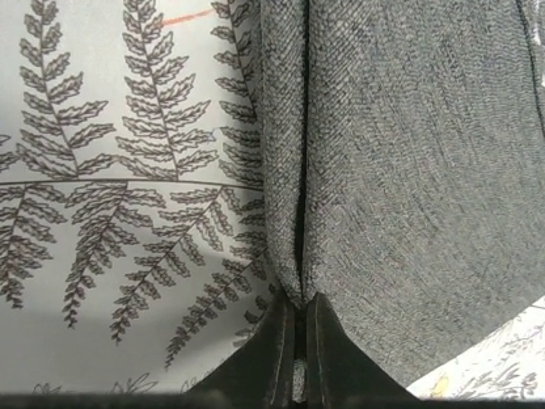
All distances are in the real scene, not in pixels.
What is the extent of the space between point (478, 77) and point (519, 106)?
2.7cm

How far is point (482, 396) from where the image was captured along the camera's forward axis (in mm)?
265

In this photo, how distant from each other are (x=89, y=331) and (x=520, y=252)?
161 millimetres

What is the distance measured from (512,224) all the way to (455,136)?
0.061 metres

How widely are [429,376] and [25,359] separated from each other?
16.9 cm

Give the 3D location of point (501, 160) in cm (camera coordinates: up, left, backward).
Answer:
(1.4, -7.5, -16.5)

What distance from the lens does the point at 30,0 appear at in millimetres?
91

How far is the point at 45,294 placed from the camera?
11.1 cm

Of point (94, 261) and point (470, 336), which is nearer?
point (94, 261)

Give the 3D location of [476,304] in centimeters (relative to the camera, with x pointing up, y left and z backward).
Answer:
(-3.9, -7.9, -19.3)

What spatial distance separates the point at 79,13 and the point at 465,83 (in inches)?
3.82

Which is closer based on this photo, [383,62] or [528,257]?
[383,62]

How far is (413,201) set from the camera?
5.78 inches

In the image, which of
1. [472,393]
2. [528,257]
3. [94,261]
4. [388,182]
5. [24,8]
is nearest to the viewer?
[24,8]

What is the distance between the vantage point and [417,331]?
17.5 cm

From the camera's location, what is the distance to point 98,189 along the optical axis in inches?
4.29

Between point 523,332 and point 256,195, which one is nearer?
point 256,195

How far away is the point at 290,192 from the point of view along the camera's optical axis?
122mm

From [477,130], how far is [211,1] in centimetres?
8.7

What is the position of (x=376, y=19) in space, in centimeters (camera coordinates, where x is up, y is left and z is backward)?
(3.9, -2.2, -11.1)

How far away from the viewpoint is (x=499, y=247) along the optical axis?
0.614ft

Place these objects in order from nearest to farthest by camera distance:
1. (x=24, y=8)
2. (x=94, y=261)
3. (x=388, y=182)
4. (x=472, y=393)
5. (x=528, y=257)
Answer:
1. (x=24, y=8)
2. (x=94, y=261)
3. (x=388, y=182)
4. (x=528, y=257)
5. (x=472, y=393)

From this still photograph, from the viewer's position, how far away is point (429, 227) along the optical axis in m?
0.157
